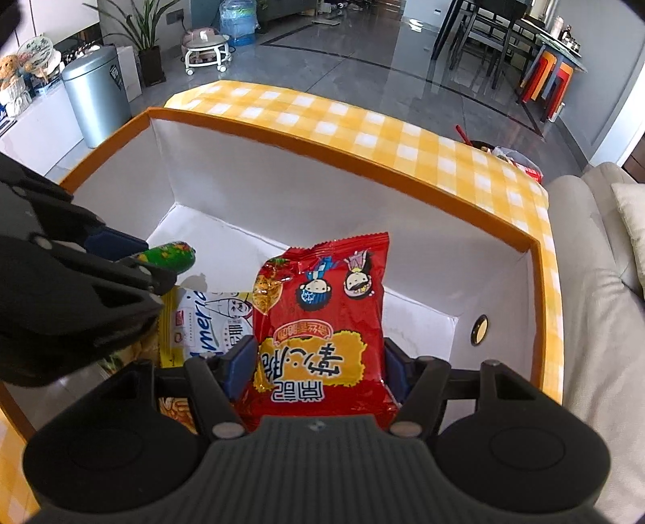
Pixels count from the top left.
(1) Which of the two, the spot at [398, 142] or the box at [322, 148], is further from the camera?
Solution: spot at [398, 142]
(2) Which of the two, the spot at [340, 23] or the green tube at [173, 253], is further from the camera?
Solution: spot at [340, 23]
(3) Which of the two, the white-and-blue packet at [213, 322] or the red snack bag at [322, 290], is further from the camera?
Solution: white-and-blue packet
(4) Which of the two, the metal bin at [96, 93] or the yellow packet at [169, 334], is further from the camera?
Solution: metal bin
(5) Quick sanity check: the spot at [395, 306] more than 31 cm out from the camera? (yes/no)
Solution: no
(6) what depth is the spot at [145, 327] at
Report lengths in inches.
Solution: 4.1
